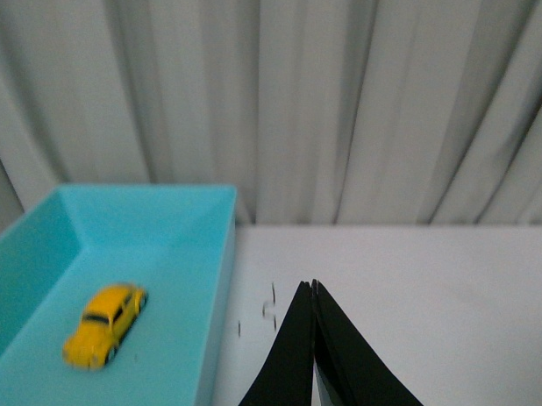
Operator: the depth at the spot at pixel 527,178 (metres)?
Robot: It's roughly 0.503 metres from the lens.
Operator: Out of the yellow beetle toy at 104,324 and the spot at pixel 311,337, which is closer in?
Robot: The spot at pixel 311,337 is nearer the lens.
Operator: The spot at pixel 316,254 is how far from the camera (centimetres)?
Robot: The spot at pixel 316,254 sits about 50.2 centimetres away.
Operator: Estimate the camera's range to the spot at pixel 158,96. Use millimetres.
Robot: Roughly 450 millimetres.
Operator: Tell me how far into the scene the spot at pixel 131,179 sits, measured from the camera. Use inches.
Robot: Around 19.7 inches.
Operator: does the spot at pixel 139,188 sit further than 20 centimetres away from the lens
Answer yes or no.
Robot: yes
